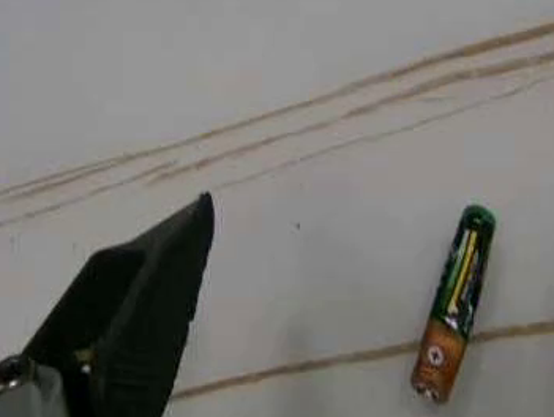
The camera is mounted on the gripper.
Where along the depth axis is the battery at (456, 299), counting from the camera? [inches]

Somewhere near 5.1 in.

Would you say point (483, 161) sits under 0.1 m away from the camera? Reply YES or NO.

NO

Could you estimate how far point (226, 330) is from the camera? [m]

0.155 m.

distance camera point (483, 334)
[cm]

13.1 cm from the camera.

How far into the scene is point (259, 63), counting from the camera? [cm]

It's roughly 20.9 cm from the lens.

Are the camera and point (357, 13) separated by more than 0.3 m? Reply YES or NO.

NO

